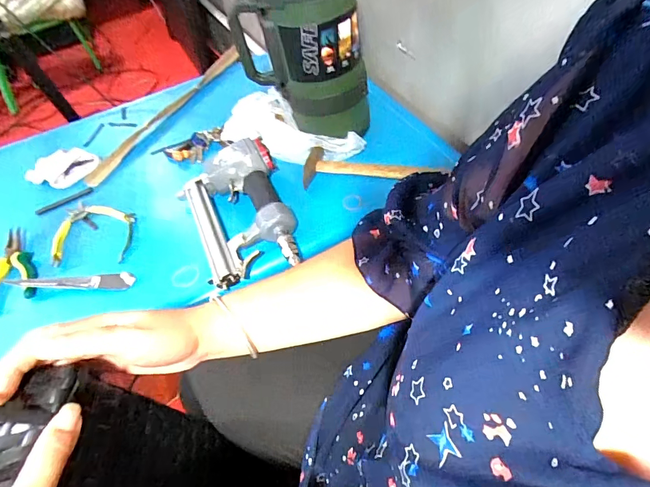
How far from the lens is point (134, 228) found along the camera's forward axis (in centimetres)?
63.8

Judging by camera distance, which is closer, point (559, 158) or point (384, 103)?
point (559, 158)

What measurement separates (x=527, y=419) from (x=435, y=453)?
0.058 m

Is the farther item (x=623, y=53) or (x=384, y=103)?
(x=384, y=103)

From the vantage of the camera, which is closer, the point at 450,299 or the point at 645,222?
the point at 645,222

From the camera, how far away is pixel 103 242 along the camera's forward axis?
2.056 ft

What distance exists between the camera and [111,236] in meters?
0.633

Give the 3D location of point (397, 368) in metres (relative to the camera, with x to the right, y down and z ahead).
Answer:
(0.055, 0.094, 0.277)

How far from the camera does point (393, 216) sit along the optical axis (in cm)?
31.0

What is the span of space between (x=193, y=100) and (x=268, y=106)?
12.54 inches

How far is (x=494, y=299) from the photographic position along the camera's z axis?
0.206 metres

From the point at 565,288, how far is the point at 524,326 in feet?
0.083

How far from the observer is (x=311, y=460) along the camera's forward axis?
39.7 centimetres

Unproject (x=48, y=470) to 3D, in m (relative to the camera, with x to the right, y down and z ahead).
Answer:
(-0.160, 0.132, 0.224)

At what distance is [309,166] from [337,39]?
204 mm

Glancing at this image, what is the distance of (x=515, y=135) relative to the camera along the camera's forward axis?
0.666ft

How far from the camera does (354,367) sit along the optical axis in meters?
0.418

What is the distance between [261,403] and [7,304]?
16.82 inches

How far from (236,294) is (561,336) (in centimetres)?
26.5

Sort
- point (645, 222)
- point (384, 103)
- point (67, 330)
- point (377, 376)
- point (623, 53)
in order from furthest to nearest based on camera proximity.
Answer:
point (384, 103) > point (377, 376) > point (67, 330) > point (623, 53) > point (645, 222)

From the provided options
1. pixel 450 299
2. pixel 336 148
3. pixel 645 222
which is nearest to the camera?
pixel 645 222

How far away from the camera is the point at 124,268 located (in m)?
0.586

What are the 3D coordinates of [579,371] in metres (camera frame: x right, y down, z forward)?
(0.109, 0.055, 0.156)
